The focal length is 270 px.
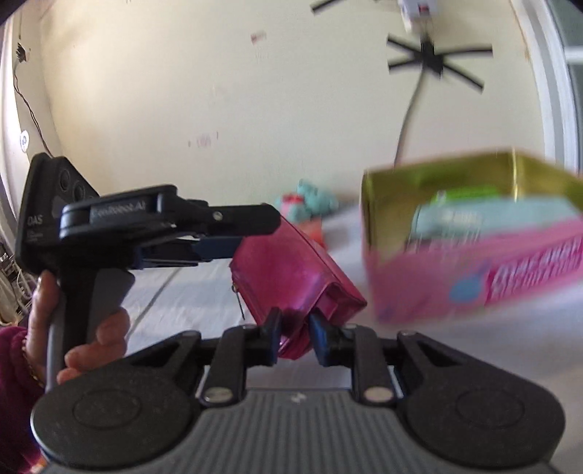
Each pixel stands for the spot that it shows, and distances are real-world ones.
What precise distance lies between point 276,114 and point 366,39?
0.234 metres

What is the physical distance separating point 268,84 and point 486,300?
503mm

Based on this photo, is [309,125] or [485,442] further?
[309,125]

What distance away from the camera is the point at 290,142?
0.509 meters

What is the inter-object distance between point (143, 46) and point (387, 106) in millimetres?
588

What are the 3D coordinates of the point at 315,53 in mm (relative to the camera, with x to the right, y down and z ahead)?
(31, -366, 411)

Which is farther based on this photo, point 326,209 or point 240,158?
point 240,158

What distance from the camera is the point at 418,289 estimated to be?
0.621 feet

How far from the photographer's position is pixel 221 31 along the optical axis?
40.7 cm

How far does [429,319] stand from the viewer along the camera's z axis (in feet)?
0.660

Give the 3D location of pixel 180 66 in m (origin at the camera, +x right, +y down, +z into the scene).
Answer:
(-0.262, -0.404, 0.457)

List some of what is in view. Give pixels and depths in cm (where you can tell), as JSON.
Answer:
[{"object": "magenta wallet", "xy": [291, 276]}, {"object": "wall", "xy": [340, 91], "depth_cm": 44.0}, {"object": "open pink biscuit tin", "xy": [473, 269], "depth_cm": 17.0}]

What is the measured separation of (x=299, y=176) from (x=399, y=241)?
28.1cm

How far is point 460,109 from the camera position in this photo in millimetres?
401

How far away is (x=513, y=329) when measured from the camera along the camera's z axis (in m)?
0.157

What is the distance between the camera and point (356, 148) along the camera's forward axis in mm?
489

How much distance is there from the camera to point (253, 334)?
0.300 feet

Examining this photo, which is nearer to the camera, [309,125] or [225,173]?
[309,125]
